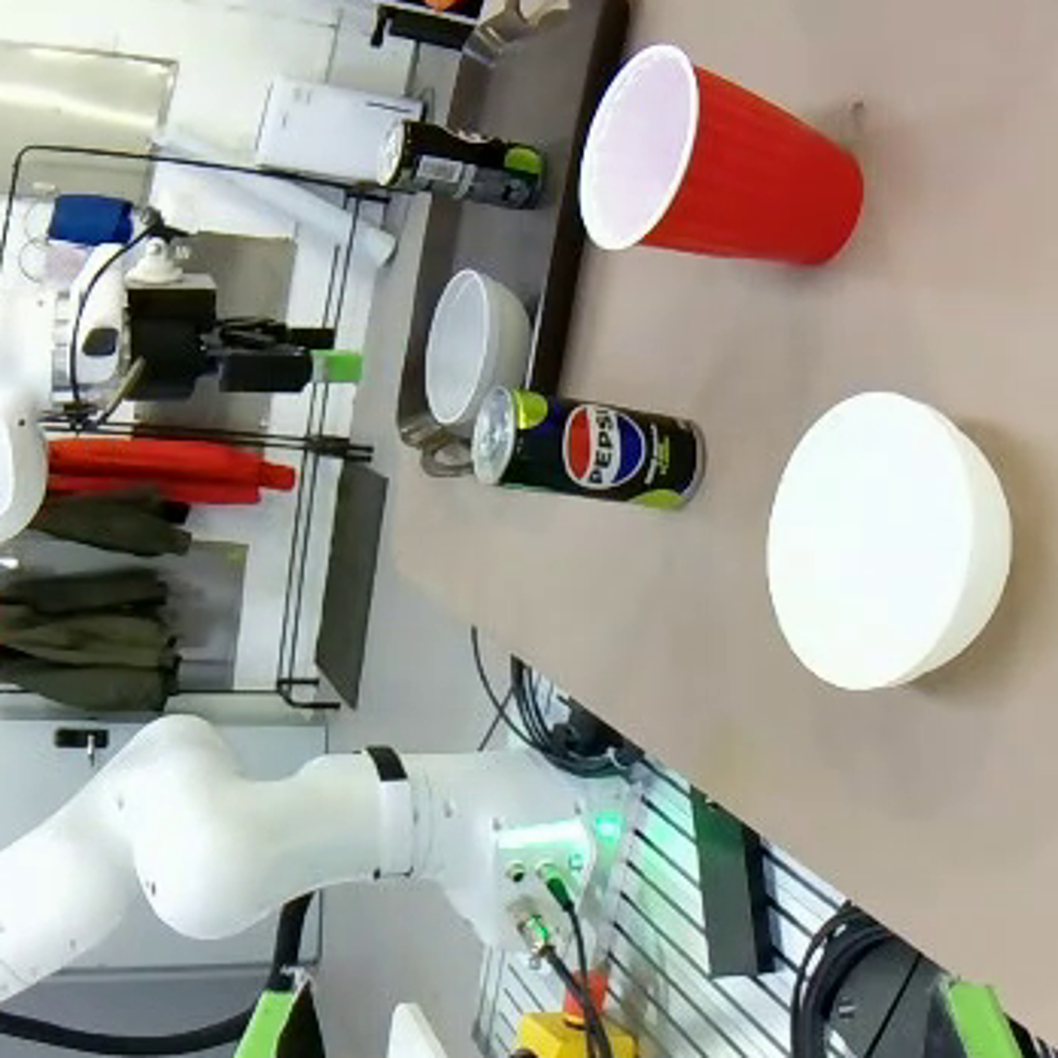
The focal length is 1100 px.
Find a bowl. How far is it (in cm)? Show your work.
Position in the image: (478, 338)
Opposite edges: (464, 433), (490, 277)
Span in the image = sqrt((490 - 464)^2 + (433 - 277)^2) = 158 px
Actual span: about 11.3 cm
Distance from the camera = focal length * actual span / span in the image = 1100 * 11.3 / 158 = 78.7 cm
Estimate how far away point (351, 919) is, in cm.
404.1
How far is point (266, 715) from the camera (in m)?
4.085
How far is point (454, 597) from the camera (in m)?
0.899
